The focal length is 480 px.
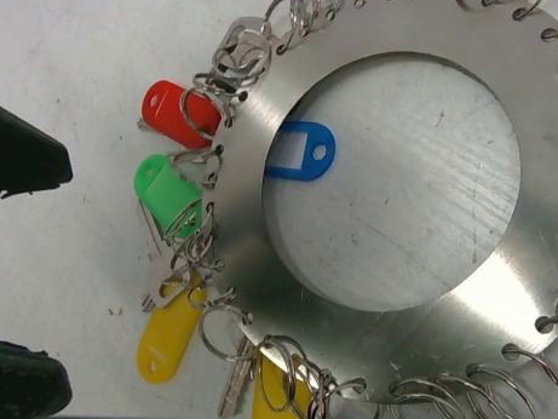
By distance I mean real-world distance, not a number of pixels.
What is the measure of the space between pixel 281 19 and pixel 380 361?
0.429ft

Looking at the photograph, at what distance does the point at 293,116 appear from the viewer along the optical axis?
17.3cm

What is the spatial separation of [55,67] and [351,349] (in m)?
0.23

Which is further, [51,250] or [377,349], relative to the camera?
[51,250]

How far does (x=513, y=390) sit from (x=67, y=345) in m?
0.20

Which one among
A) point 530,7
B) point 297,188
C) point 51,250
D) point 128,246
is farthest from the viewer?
point 51,250

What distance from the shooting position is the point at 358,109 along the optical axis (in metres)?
0.16

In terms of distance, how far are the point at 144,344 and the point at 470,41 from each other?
163 mm

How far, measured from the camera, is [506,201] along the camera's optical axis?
0.13m

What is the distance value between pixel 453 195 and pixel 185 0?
15.5 cm

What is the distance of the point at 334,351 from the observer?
14.4cm

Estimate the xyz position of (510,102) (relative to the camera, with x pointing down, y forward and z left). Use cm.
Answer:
(-3.0, 13.0, -6.6)

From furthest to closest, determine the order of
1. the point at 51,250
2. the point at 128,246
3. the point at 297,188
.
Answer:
1. the point at 51,250
2. the point at 128,246
3. the point at 297,188

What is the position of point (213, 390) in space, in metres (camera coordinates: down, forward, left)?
(0.067, 0.177, 0.024)

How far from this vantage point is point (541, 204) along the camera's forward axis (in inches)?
4.78

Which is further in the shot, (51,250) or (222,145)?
(51,250)

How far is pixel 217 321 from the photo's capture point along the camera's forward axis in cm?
18.2

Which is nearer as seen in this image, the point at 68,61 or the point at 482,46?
the point at 482,46

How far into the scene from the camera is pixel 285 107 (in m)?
0.17

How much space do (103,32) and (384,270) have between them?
0.644ft

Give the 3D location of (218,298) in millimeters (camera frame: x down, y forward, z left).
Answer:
(31, 170, 21)

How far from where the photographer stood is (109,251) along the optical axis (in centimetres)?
22.3

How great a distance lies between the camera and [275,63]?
175 millimetres
